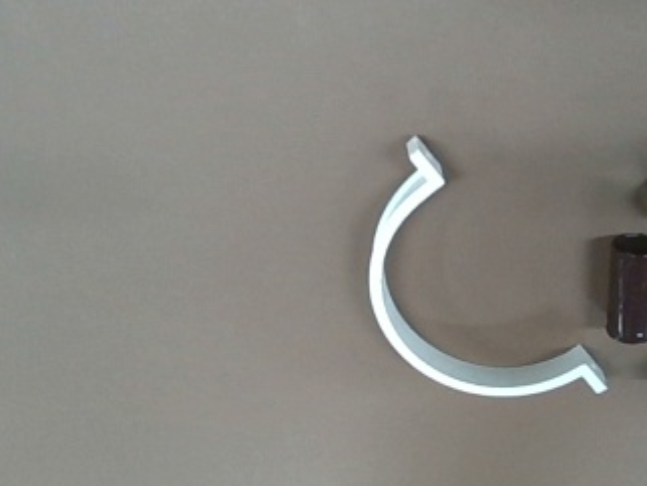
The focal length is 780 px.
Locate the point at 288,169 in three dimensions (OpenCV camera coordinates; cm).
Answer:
(-2.0, -4.3, 46.4)

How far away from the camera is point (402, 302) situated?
49.1cm

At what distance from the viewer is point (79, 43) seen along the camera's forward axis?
451 millimetres

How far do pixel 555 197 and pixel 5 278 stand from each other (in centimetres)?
35.1

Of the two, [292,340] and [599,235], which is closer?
[599,235]

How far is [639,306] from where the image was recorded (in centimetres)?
44.3

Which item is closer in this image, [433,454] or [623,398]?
[623,398]

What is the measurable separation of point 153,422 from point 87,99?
228mm

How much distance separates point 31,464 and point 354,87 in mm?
369

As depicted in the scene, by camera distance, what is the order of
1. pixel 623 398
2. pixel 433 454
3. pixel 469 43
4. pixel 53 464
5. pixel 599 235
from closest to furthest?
pixel 469 43 → pixel 599 235 → pixel 623 398 → pixel 433 454 → pixel 53 464

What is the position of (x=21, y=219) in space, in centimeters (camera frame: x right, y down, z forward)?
(-18.5, -1.4, 50.3)

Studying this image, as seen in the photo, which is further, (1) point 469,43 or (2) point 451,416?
(2) point 451,416

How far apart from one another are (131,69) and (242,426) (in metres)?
0.250

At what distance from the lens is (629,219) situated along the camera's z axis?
0.448 meters

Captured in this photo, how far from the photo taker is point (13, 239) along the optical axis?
0.509 m

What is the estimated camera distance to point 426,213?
464 mm

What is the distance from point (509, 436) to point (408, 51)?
270 millimetres

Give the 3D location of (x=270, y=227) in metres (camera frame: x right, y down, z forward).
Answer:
(-0.031, -0.009, 0.482)

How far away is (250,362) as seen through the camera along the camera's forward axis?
0.525 meters

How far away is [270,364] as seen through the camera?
523mm

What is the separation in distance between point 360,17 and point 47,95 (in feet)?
0.611

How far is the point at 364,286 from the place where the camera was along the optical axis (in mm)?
490

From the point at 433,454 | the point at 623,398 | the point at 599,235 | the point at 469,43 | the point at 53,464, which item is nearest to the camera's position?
the point at 469,43
